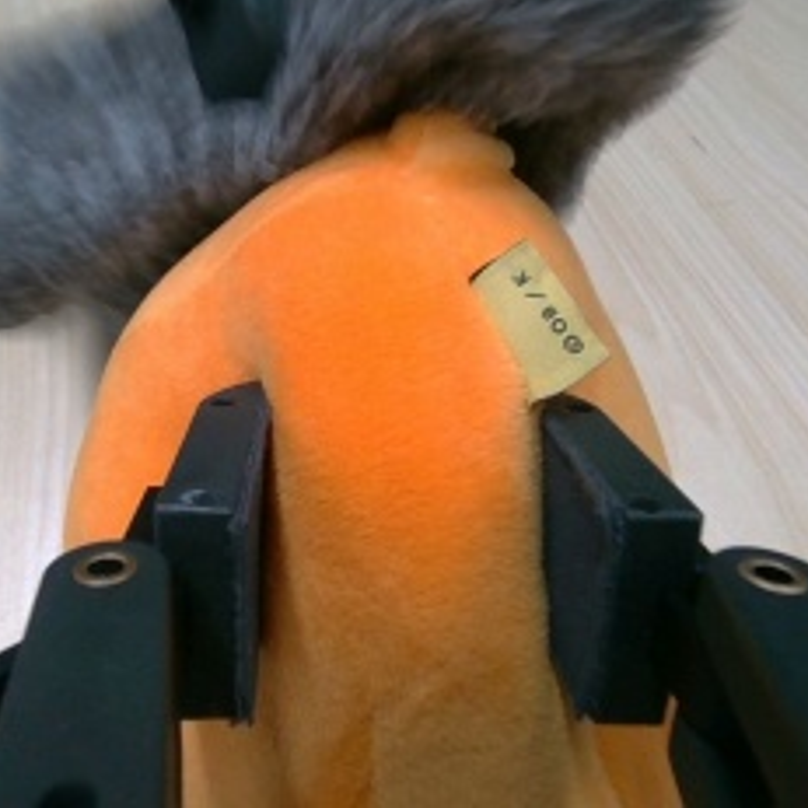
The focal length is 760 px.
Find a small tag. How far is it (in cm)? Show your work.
Position in the image: (557, 344)
Edges: (495, 259), (574, 383)
Apparent size = sqrt((574 - 495)^2 + (383 - 259)^2) = 147 px
True size ≈ 1.8 cm
Distance = focal length * true size / apparent size = 760 * 1.8 / 147 = 9.3 cm
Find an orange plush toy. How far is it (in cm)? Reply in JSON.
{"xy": [376, 292], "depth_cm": 9.3}
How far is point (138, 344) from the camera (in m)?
0.108
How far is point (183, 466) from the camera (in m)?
0.077
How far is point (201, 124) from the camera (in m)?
0.137
